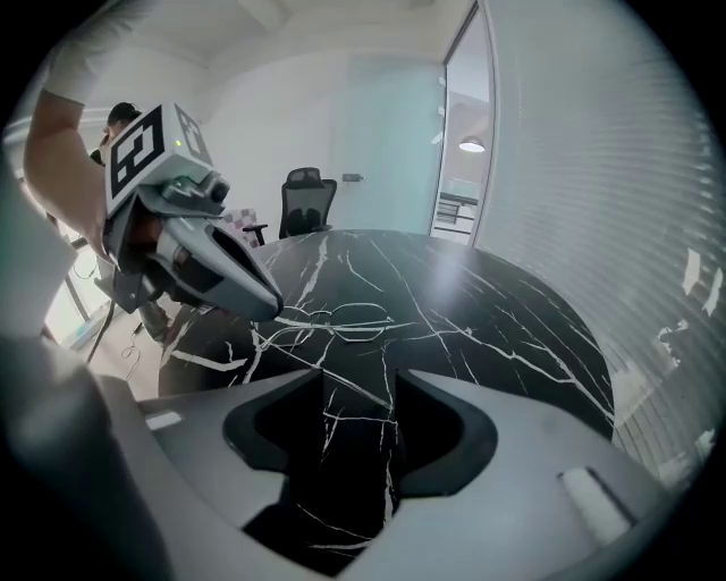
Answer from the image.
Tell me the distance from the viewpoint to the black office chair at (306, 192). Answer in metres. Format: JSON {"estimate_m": 1.352}
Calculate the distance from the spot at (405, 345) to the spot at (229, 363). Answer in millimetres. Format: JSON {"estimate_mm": 178}
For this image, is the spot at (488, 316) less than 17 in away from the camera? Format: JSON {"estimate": true}
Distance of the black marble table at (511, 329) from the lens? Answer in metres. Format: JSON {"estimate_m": 0.191}
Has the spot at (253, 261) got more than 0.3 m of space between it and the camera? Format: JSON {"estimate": false}
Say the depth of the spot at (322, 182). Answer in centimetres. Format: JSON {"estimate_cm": 131.0}
